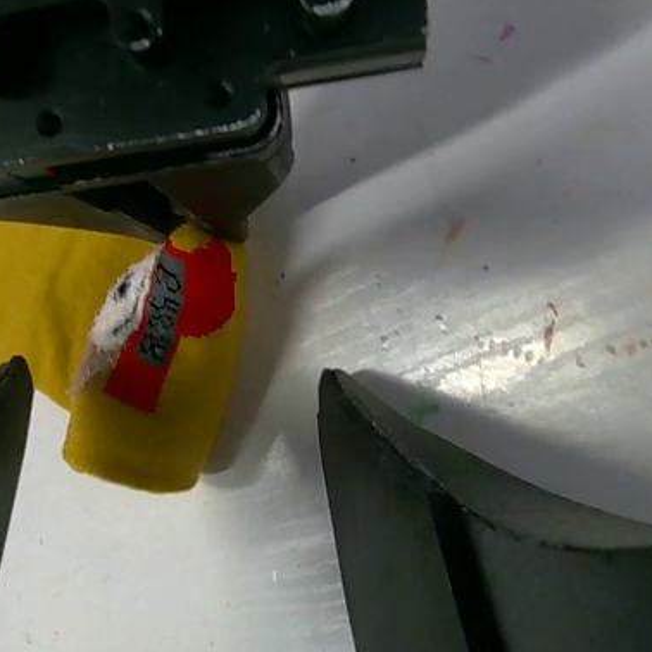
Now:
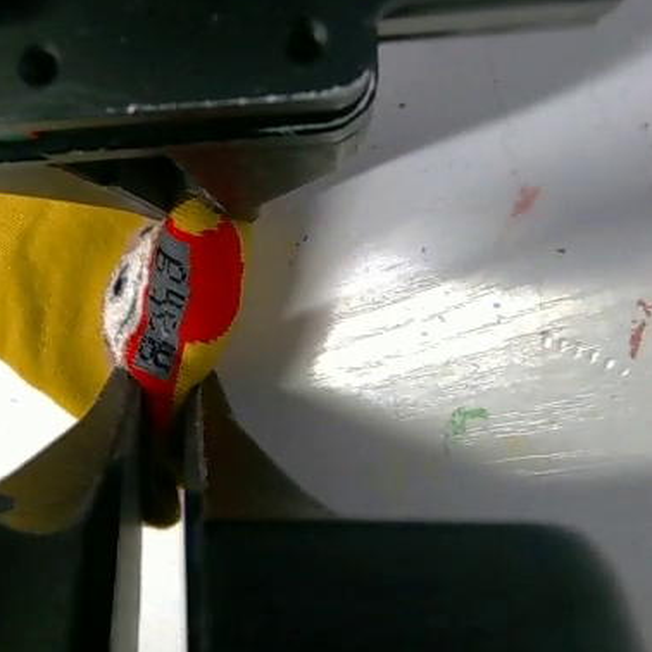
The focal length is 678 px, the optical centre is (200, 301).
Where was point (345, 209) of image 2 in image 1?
[314, 248]
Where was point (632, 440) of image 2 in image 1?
[553, 419]
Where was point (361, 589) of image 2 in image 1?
on the gripper
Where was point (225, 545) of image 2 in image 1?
on the gripper
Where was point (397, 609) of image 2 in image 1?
on the gripper
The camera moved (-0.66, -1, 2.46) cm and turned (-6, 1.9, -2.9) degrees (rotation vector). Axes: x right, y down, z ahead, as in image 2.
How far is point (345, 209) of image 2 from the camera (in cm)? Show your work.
In image 1: (314, 248)
Lens distortion: small
Corrected for the turn = (314, 248) rotated by (6, -1.9, 2.9) degrees = (297, 182)
Disparity in x = 297 - 345 = -48 px
Pixels from centre = 297 - 200 = 97 px
Depth = (focal length * move right - pixels from centre * move ahead) / disparity = (678 * (-0.66) - 97 * 2.46) / (-48) = (-447.48 - 238.62) / (-48) = -686.1 / (-48) = 14.3 cm
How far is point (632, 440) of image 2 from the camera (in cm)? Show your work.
In image 1: (553, 419)
Lens distortion: small
Corrected for the turn = (553, 419) rotated by (6, -1.9, 2.9) degrees = (516, 362)
Disparity in x = 516 - 632 = -116 px
Pixels from centre = 516 - 200 = 316 px
Depth = (focal length * move right - pixels from centre * move ahead) / disparity = (678 * (-0.66) - 316 * 2.46) / (-116) = (-447.48 - 777.36) / (-116) = -1224.84 / (-116) = 10.6 cm
